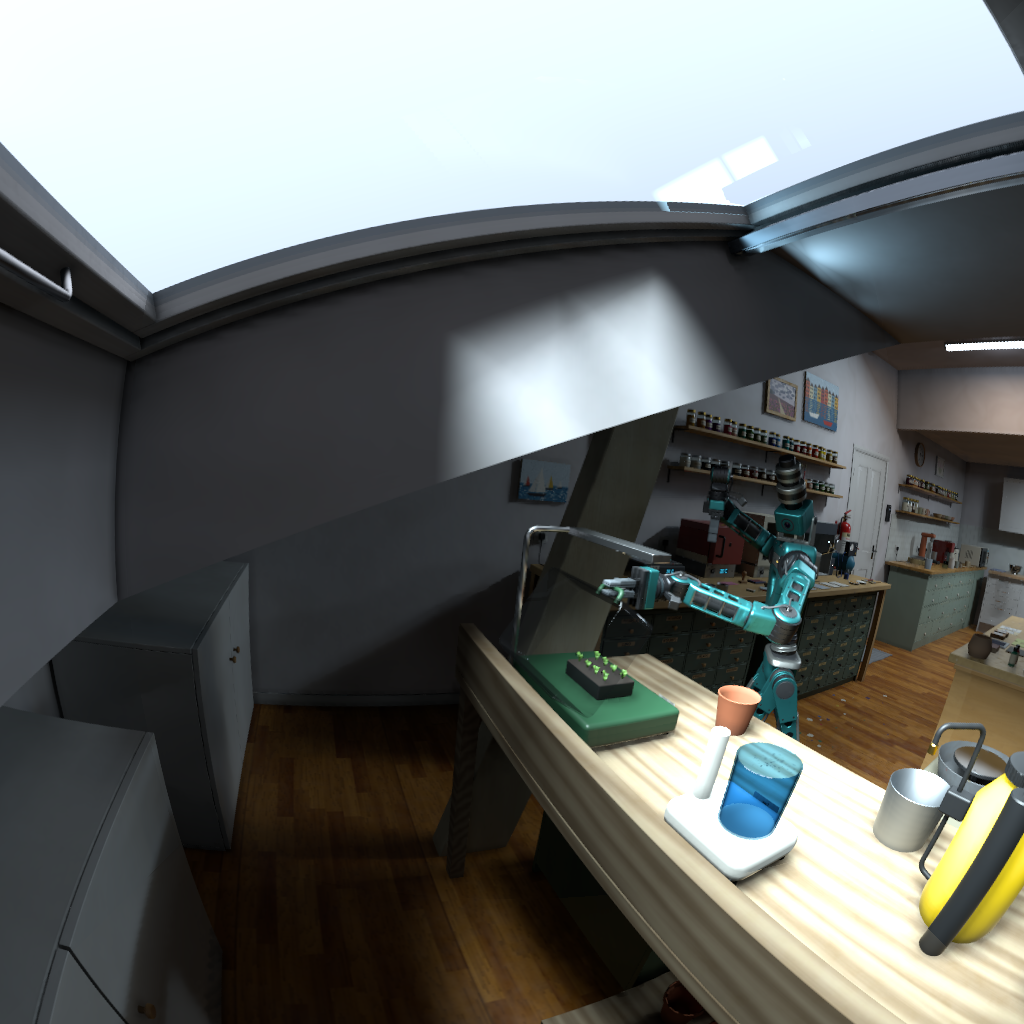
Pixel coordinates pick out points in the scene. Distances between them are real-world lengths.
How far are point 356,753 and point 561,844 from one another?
1171 mm

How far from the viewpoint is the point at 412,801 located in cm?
176.3

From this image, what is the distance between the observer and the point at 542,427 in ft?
3.528

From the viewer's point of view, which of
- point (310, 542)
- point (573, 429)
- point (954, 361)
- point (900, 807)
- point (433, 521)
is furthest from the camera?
point (954, 361)

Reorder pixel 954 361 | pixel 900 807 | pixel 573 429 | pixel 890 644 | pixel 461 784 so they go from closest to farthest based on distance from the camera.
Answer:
pixel 900 807, pixel 573 429, pixel 461 784, pixel 954 361, pixel 890 644

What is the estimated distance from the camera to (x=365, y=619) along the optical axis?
2471 millimetres

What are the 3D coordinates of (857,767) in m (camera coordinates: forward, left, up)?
(2.027, -1.940, -1.434)

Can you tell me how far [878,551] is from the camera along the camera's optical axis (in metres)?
4.357

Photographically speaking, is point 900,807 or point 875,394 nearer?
point 900,807

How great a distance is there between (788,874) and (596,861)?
1.041 feet

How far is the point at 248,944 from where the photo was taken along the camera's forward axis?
873 millimetres

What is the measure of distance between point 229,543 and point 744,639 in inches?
104.46

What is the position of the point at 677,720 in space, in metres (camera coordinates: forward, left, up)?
(1.021, -0.381, -0.480)

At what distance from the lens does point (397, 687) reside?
2.580 metres

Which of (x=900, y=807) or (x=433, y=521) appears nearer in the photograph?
(x=900, y=807)

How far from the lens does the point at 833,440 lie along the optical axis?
376.7cm

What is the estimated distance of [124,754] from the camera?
0.638 metres

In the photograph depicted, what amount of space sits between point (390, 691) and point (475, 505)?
114.3 centimetres

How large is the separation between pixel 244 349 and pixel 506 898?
173.5 centimetres

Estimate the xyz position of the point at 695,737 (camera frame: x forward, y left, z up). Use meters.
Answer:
(1.015, -0.429, -0.527)

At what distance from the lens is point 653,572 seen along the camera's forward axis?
1.126 m

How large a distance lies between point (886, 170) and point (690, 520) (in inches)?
97.46

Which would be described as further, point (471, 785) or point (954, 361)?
point (954, 361)
